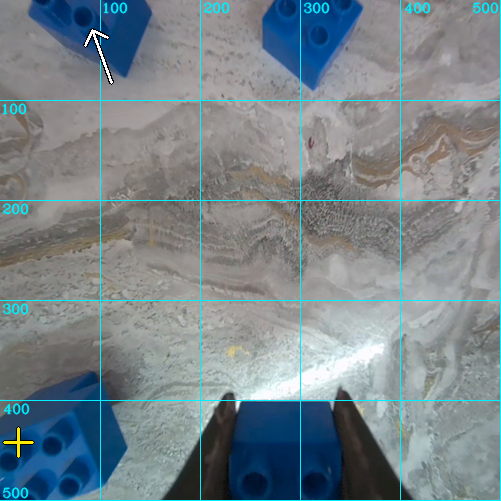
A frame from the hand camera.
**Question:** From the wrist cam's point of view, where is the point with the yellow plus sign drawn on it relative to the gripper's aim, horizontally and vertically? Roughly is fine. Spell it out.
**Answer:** Left by four inches, down by one inch.

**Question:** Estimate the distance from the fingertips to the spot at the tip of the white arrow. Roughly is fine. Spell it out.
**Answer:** Six inches.

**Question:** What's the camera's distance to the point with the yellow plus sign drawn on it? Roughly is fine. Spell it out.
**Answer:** Four inches.

